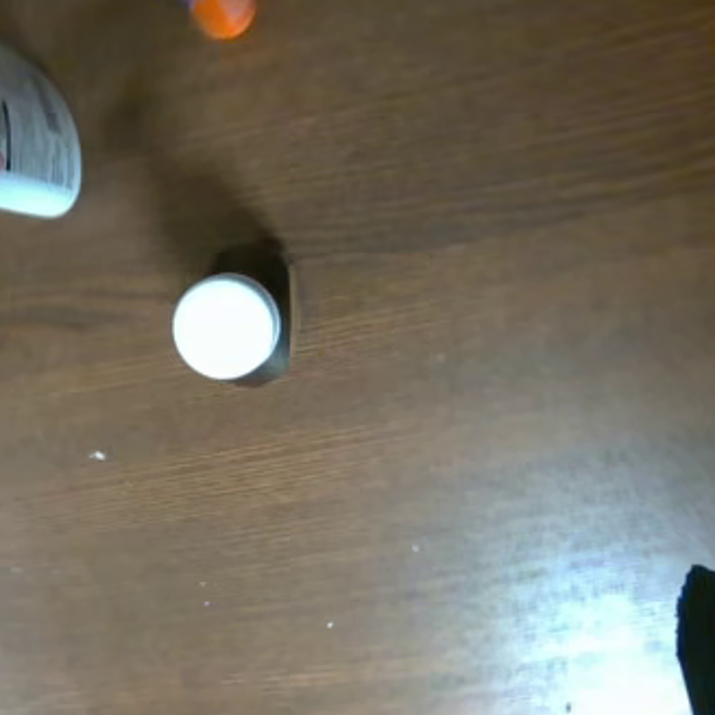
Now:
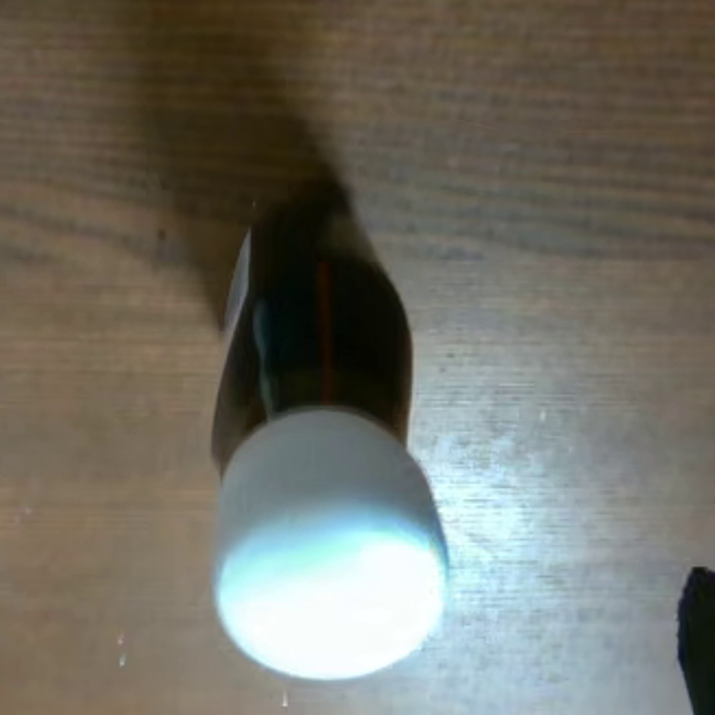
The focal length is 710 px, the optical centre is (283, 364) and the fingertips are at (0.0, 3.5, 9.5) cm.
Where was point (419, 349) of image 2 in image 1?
[345, 326]
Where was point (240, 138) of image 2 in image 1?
[215, 226]
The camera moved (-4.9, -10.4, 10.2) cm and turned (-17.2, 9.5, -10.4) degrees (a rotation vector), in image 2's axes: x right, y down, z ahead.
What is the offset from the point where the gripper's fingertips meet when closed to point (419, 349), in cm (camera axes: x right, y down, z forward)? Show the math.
Same point in image 1: (345, 326)
Lens distortion: small
Without the rotation = (345, 326) rotated by (17.2, -9.5, 10.4) degrees = (253, 105)
Shift in y = 105 − 349 = -244 px
Pixels from centre = 105 − 364 = -259 px
Depth = (focal length × move down − pixels from centre × move ahead) / shift = (710 × (-10.4) − (-259) × 10.2) / (-244) = (-7384 − (-2641.8)) / (-244) = -4742.2 / (-244) = 19.4 cm
Right of the camera = (x − centre x) × depth / focal length = (419 − 283) × 19.4 / 710 = 3.7 cm
Down from the camera = (y − centre y) × depth / focal length = (349 − 364) × 19.4 / 710 = -0.4 cm
From the fingertips = (right, down, depth) − fingertips = (3.7, -0.4, 19.4) − (0.0, 3.5, 9.5) = (3.7, -3.9, 9.9) cm
Is that point where the fingertips would close? no
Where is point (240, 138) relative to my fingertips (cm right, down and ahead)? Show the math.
Same point in image 1: (215, 226)
Lens distortion: small
Without the rotation = (215, 226) rotated by (17.2, -9.5, 10.4) degrees = (129, -48)
Shift in y = -48 − 138 = -186 px
Pixels from centre = -48 − 364 = -412 px
Depth = (focal length × move down − pixels from centre × move ahead) / shift = (710 × (-10.4) − (-412) × 10.2) / (-186) = (-7384 − (-4202.4)) / (-186) = -3181.6 / (-186) = 17.1 cm
Right of the camera = (x − centre x) × depth / focal length = (240 − 283) × 17.1 / 710 = -1.0 cm
Down from the camera = (y − centre y) × depth / focal length = (138 − 364) × 17.1 / 710 = -5.4 cm
From the fingertips = (right, down, depth) − fingertips = (-1.0, -5.4, 17.1) − (0.0, 3.5, 9.5) = (-1.0, -8.9, 7.6) cm
Is that point where the fingertips would close? no
